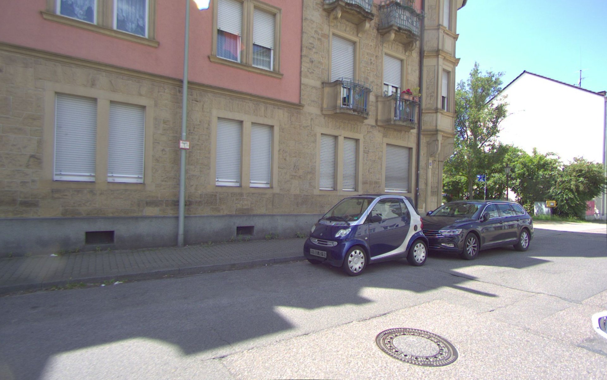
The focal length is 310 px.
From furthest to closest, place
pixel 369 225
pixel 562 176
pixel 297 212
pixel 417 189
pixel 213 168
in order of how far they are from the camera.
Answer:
pixel 562 176
pixel 417 189
pixel 297 212
pixel 213 168
pixel 369 225

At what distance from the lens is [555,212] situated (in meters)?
24.8

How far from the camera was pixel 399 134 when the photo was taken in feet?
41.2

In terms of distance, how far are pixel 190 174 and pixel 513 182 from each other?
27.9m

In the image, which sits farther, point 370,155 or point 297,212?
point 370,155

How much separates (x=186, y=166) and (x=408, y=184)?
8.90m

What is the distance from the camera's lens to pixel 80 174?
280 inches

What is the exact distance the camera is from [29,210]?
21.2 ft

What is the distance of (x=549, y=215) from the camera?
78.7ft

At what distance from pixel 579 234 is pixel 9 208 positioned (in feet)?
64.5

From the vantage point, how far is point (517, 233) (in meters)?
9.24

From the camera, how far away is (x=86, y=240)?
23.5 ft

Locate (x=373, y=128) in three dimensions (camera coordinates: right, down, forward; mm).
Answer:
(2551, -2315, 11747)

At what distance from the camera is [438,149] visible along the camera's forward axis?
1392 centimetres

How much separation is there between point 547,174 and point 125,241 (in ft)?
94.9

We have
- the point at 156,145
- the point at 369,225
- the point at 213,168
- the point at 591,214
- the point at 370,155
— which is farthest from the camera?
the point at 591,214

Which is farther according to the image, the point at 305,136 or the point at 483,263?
the point at 305,136

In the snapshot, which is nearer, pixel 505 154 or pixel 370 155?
pixel 370 155

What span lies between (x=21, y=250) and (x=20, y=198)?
39.5 inches

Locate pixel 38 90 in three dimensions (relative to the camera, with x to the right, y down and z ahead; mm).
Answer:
(-5590, -2050, 6499)

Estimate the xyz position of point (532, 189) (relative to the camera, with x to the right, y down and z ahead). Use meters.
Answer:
(18.69, -0.20, 25.64)

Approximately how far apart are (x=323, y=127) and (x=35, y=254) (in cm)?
810

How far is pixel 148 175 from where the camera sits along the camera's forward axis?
765 cm
